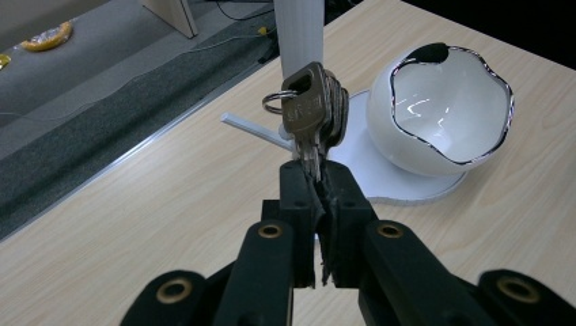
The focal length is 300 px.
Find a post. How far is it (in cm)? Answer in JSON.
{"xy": [299, 33], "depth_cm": 11.5}
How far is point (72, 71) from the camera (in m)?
1.572
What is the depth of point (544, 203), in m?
0.314
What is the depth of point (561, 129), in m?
0.360
